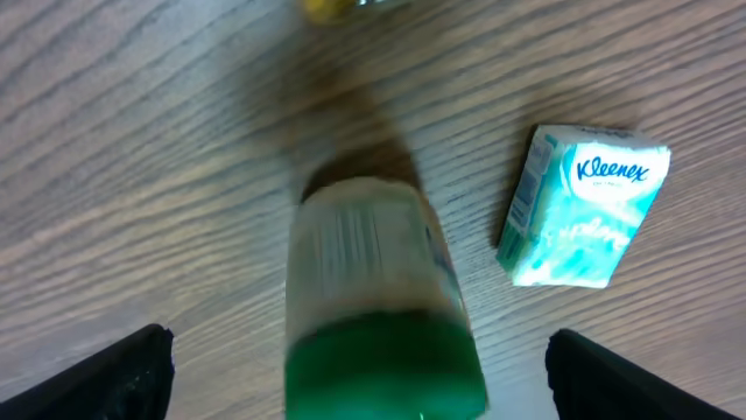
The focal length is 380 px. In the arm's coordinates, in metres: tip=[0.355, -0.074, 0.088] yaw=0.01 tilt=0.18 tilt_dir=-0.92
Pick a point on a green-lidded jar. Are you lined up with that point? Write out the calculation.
Green-lidded jar: pixel (381, 362)
Going straight down, the gripper lands at: (355, 237)
Gap right in the image ≈ 0.004 m
Gap up in the image ≈ -0.010 m
Image right, in the arm's axes = (cos(yaw), sin(yaw)) = (cos(0.01), sin(0.01)) = (1.000, 0.010)
Image up, in the arm's axes = (-sin(yaw), cos(yaw)) = (-0.010, 1.000)
Move = gap right × image right + gap up × image up = 0.004 × (1.000, 0.010) + (-0.010) × (-0.010, 1.000) = (0.004, -0.010) m
Target = tip + move = (0.355, -0.074) + (0.004, -0.010) = (0.359, -0.084) m
Length of the move = √(0.004² + (-0.010)²) = 0.011 m
Lined up (within 0.02 m)? 0.011 < 0.02, so yes
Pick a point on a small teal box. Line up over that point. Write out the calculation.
Small teal box: pixel (597, 168)
Going straight down, the gripper lands at: (355, 237)
Gap right in the image ≈ 0.098 m
Gap up in the image ≈ 0.012 m
Image right, in the arm's axes = (cos(yaw), sin(yaw)) = (cos(0.01), sin(0.01)) = (1.000, 0.010)
Image up, in the arm's axes = (-sin(yaw), cos(yaw)) = (-0.010, 1.000)
Move = gap right × image right + gap up × image up = 0.098 × (1.000, 0.010) + 0.012 × (-0.010, 1.000) = (0.098, 0.013) m
Target = tip + move = (0.355, -0.074) + (0.098, 0.013) = (0.453, -0.061) m
Length of the move = √(0.098² + 0.013²) = 0.099 m
Lined up before the move (within 0.02 m)? 0.099 ≥ 0.02, so no
